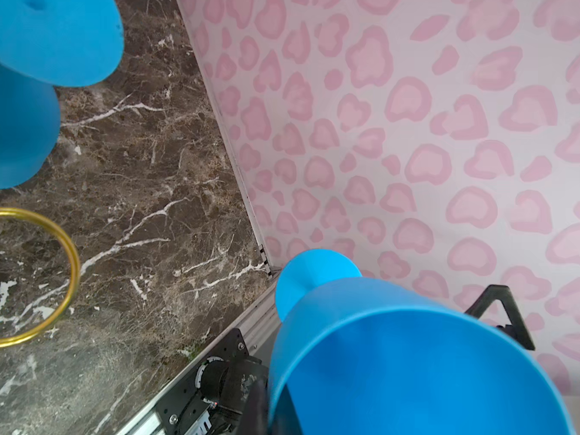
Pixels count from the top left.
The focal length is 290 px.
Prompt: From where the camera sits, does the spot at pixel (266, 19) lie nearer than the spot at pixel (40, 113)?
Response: nope

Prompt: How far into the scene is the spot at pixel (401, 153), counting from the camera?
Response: It's about 54.6 cm away.

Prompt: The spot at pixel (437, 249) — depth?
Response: About 56.8 cm from the camera.

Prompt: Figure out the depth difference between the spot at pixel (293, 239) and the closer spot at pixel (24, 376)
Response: The spot at pixel (293, 239) is farther by 42.4 cm.

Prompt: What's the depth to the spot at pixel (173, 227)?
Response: That's 49.9 cm.

